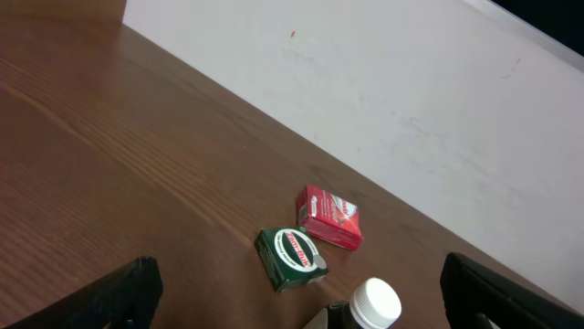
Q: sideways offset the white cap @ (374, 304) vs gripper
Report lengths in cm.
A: Roughly 5.2 centimeters right for the white cap @ (374, 304).
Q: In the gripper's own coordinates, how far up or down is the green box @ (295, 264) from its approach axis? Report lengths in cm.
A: The gripper's vertical error to the green box @ (295, 264), expressed in its own frame, is 15.1 centimeters down.
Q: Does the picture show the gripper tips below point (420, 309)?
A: No.
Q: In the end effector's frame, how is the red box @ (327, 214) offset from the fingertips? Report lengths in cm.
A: In the end effector's own frame, reaching the red box @ (327, 214) takes a move of 4.1 centimeters right, 15.4 centimeters down and 24.6 centimeters forward.
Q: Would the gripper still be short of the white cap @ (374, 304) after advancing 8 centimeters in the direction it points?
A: no
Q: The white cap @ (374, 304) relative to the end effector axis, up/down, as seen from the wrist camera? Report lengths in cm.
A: Should be 9.3 centimeters down.
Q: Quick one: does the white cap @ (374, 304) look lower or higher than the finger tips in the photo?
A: In the photo, the white cap @ (374, 304) appears lower than the finger tips.
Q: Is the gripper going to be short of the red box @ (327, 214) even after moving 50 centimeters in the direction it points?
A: no
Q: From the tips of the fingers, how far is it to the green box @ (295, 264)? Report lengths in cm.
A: It measures 21.6 centimeters.
